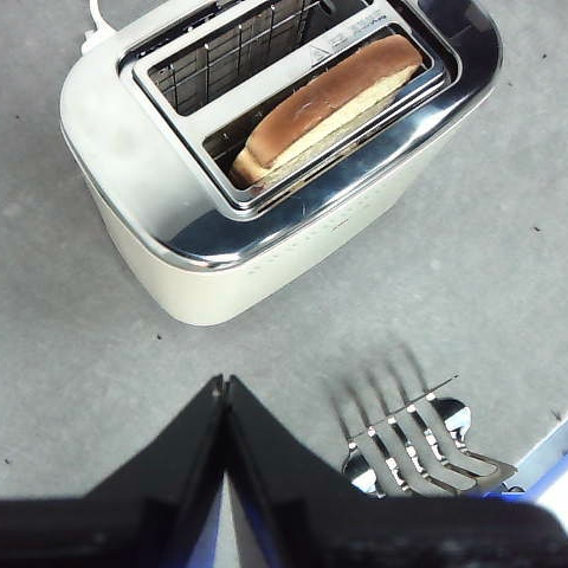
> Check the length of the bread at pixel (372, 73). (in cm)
Approximately 11 centimetres
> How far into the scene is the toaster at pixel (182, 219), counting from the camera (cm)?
Approximately 27 centimetres
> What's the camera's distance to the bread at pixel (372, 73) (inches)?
Approximately 10 inches
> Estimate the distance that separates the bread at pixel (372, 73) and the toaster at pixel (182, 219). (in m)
Approximately 0.12 metres
